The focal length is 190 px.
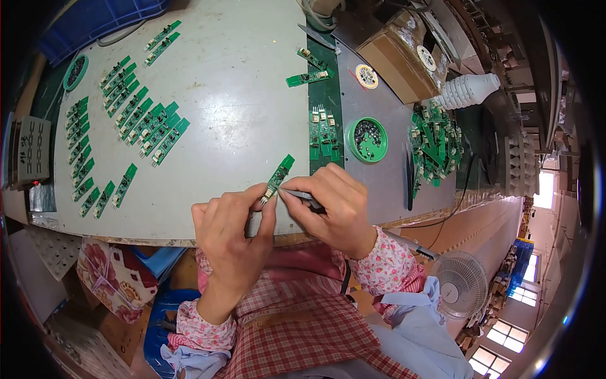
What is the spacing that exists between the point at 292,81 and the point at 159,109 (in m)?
0.173

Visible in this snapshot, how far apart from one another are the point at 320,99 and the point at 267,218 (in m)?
0.169

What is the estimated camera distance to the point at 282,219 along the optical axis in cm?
23.9

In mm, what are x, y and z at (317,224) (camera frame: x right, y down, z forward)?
(21, 40, 214)

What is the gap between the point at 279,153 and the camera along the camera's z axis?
230 millimetres

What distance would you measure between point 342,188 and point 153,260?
0.662 meters

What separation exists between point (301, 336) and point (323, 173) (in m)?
0.203

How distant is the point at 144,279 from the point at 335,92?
0.664 m

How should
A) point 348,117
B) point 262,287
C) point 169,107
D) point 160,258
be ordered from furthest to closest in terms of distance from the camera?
point 160,258
point 262,287
point 348,117
point 169,107

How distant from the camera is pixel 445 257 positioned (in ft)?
2.022

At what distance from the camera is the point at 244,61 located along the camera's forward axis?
0.204 metres

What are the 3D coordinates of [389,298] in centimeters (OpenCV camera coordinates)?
(15.6, 19.0, 27.1)

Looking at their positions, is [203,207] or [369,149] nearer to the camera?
[203,207]

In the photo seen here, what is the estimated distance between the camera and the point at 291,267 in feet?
1.266

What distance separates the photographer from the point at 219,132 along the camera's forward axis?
0.206 meters

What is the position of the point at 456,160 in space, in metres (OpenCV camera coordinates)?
(0.395, -0.072, 0.364)

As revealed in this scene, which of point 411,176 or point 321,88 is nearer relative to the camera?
point 321,88

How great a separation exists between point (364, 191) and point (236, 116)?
0.173 metres

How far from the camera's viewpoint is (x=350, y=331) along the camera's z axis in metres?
0.203

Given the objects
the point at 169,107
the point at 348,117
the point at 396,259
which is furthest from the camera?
the point at 348,117

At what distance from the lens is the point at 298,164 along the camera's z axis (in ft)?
0.781

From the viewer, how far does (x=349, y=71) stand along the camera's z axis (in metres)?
0.256
